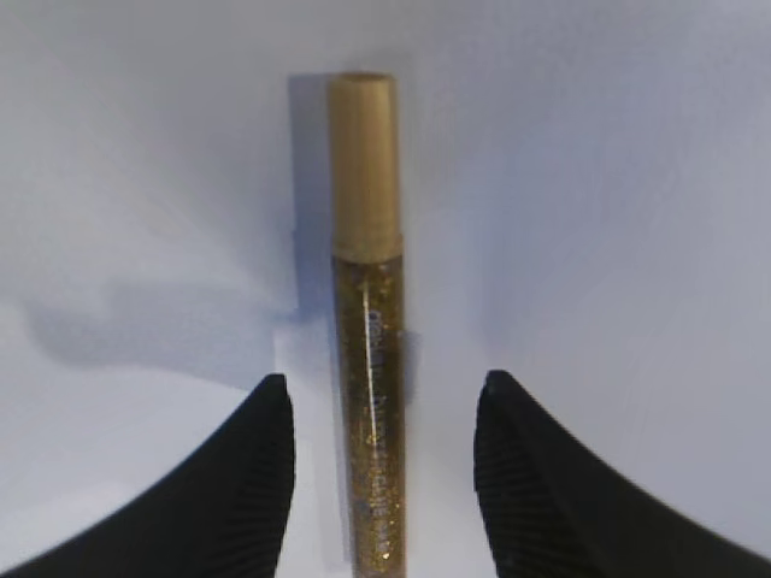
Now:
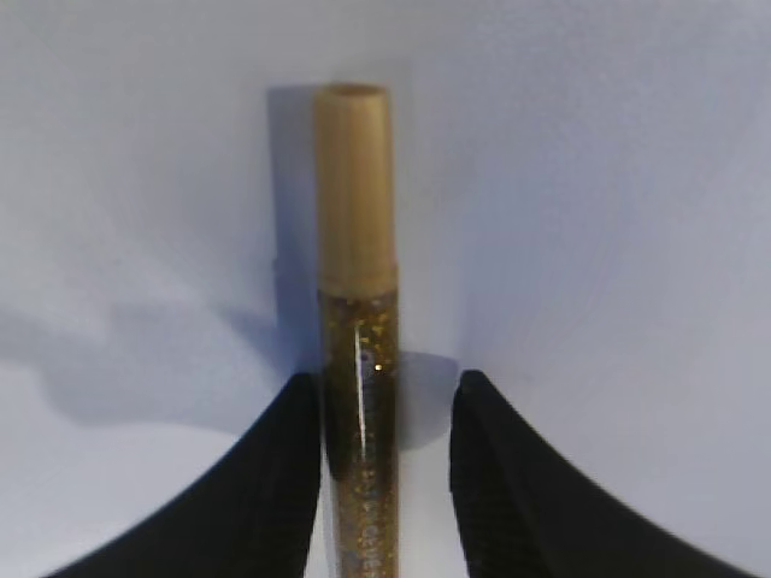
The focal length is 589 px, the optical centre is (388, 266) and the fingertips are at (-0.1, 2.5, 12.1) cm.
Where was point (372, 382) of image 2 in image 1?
[380, 340]
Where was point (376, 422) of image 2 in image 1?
[383, 377]
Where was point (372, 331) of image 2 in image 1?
[380, 293]
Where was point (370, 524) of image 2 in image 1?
[379, 474]
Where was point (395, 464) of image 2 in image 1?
[402, 417]
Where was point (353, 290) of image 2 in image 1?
[363, 256]
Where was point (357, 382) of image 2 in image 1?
[365, 339]
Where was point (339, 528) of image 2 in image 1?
[351, 478]
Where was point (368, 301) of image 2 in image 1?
[376, 266]
